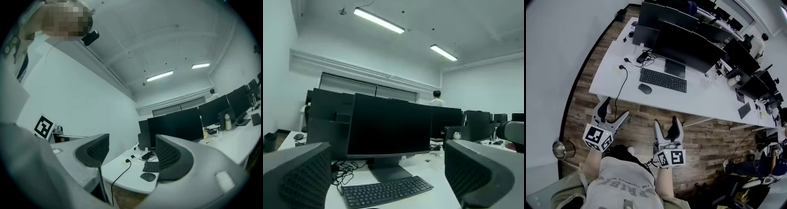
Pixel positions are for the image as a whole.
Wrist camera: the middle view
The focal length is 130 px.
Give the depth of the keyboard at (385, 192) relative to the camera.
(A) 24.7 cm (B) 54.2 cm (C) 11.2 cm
B
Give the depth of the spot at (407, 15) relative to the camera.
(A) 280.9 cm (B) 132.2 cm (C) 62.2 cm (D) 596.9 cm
A
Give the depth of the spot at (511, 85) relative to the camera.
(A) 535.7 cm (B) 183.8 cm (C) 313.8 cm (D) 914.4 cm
C
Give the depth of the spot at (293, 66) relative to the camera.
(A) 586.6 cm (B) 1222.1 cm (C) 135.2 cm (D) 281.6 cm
D
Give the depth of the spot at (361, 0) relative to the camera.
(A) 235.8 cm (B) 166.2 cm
A
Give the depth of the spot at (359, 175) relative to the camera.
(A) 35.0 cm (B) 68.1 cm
B
